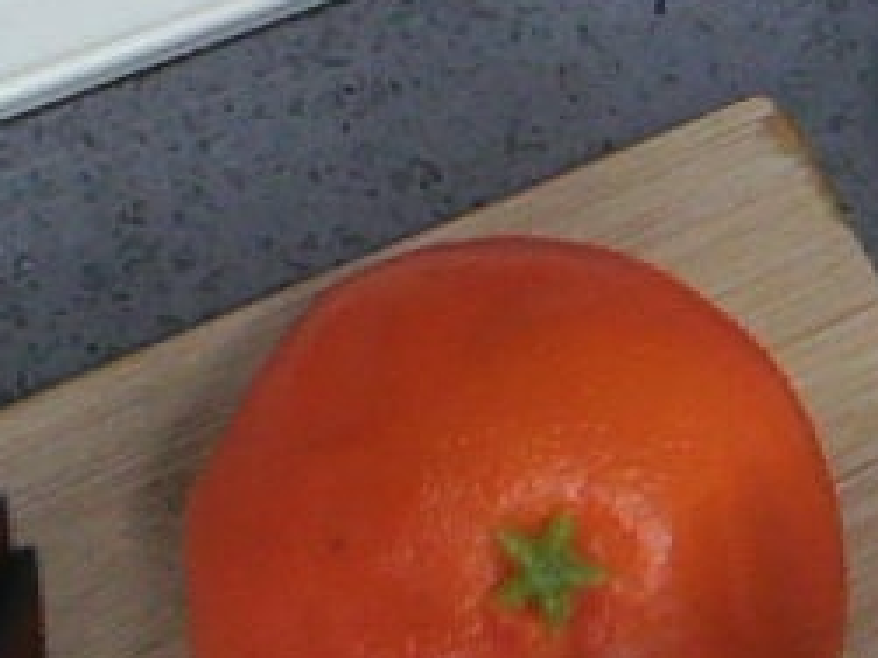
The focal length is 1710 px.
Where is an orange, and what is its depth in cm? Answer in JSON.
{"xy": [512, 547], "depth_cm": 16.0}
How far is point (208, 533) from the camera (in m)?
0.174
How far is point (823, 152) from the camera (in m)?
0.258
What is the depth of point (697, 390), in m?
0.171
